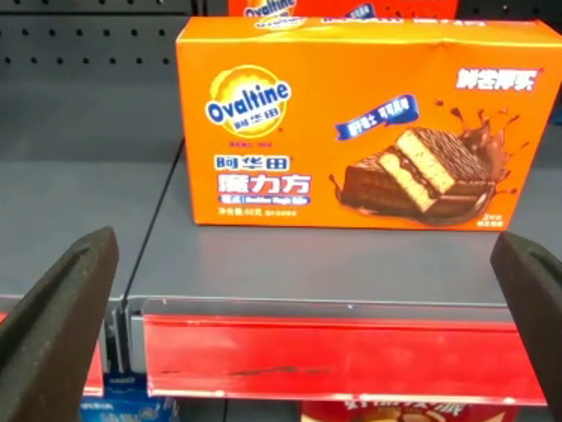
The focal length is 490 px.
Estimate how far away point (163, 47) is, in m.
0.458
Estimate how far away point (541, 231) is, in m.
0.276
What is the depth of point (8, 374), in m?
0.076
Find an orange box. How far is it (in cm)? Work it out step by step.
Position in the image: (363, 119)
Endpoints: (184, 119), (544, 126)
Apparent size = √((544 − 184)² + (126 − 119)²) = 360 px
True size ≈ 17.4 cm
Distance from the camera = focal length × true size / apparent size = 490 × 17.4 / 360 = 23.7 cm
